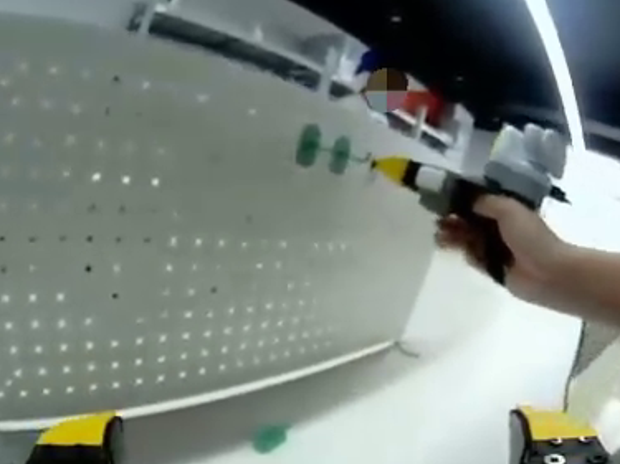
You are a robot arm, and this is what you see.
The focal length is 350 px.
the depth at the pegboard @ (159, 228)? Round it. 29 cm
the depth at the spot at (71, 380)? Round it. 26 cm
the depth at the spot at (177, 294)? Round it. 32 cm
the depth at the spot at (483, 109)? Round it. 468 cm
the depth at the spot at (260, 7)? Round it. 270 cm
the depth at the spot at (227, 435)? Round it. 34 cm
